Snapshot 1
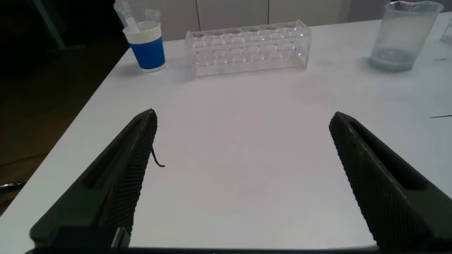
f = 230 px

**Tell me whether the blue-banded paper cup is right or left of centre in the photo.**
left

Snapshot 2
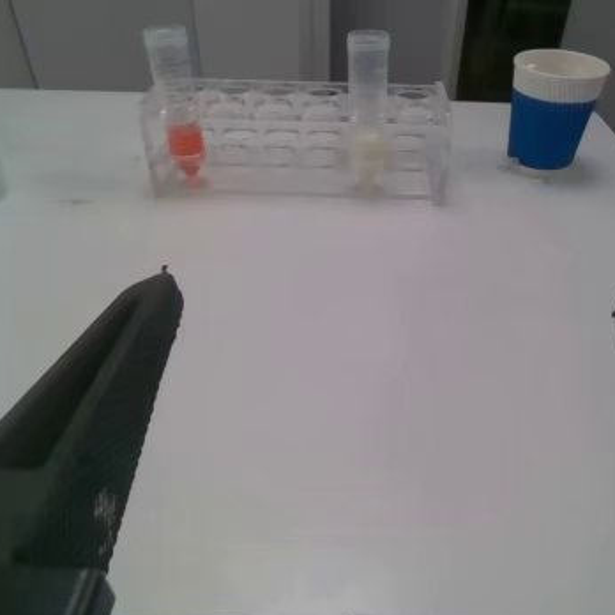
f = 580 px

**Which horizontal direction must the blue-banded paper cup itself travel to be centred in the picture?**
left

